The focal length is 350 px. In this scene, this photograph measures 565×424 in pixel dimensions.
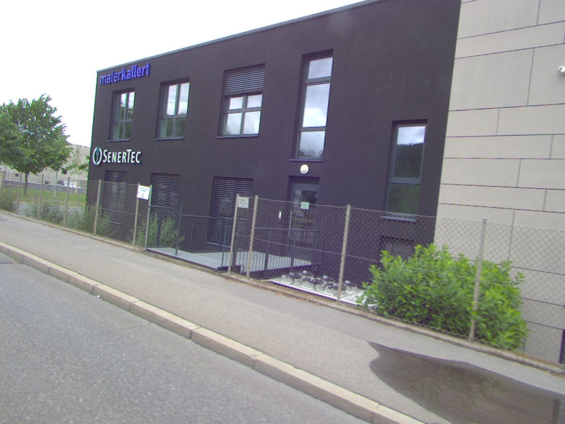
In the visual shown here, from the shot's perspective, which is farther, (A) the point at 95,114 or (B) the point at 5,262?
(A) the point at 95,114

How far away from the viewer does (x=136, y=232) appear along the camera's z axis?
9.23m

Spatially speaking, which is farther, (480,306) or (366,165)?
(366,165)

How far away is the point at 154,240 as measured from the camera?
11.1 m

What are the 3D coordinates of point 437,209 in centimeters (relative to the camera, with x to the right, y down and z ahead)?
(380, -6, 835)

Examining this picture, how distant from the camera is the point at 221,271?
7171 mm

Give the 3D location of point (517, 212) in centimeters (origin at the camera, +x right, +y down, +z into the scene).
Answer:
(515, 0, 736)

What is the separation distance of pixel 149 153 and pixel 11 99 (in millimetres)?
25351

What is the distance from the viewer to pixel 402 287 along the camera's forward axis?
521cm

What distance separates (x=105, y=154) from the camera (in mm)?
18013

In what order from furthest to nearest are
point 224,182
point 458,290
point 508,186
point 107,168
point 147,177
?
point 107,168
point 147,177
point 224,182
point 508,186
point 458,290

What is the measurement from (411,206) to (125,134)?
1403cm

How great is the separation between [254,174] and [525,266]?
8.26m

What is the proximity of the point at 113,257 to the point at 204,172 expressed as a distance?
599 cm

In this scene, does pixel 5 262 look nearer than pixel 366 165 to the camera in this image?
Yes

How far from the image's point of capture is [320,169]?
10486mm

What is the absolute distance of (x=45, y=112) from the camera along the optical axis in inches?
1272

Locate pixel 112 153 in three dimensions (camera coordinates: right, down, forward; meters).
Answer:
(-8.34, -2.75, 17.72)

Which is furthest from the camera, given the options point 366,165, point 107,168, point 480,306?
point 107,168

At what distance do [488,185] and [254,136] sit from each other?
7430 mm

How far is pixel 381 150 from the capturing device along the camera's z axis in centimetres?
937

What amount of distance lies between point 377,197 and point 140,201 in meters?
6.21

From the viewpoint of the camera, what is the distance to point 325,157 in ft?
34.1
